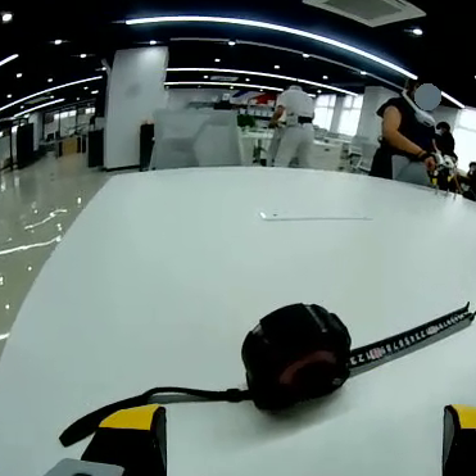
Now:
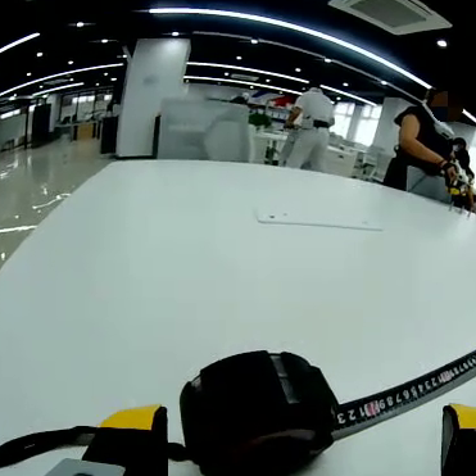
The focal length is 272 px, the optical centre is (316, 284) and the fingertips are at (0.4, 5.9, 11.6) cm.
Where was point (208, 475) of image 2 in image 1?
[261, 408]
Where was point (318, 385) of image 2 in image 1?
[338, 323]
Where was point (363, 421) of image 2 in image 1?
[370, 362]
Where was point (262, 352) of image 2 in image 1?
[299, 304]
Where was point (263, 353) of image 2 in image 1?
[300, 304]
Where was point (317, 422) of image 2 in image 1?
[338, 351]
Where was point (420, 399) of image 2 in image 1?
[412, 347]
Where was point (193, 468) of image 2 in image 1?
[248, 406]
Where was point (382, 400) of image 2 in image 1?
[383, 347]
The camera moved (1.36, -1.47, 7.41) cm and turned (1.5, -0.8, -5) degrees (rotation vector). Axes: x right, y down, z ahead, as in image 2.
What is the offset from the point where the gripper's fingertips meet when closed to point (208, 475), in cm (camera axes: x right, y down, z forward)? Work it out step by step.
Match in image 1: (261, 408)
Lens distortion: too large to triangulate
Depth ≈ 12.4 cm
Right of the camera ≈ -6.5 cm
Down from the camera ≈ 11.5 cm
Offset = (right, down, depth) − fingertips = (-6.5, 11.5, 12.4) − (0.4, 5.9, 11.6) = (-6.9, 5.6, 0.8) cm
Is that point where the fingertips would close? no
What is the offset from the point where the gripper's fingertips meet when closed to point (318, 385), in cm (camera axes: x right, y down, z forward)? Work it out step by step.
Match in image 1: (338, 323)
Lens distortion: too large to triangulate
Depth ≈ 12.8 cm
Right of the camera ≈ 0.1 cm
Down from the camera ≈ 5.0 cm
Offset = (right, down, depth) − fingertips = (0.1, 5.0, 12.8) − (0.4, 5.9, 11.6) = (-0.3, -0.9, 1.2) cm
Is that point where the fingertips would close? maybe
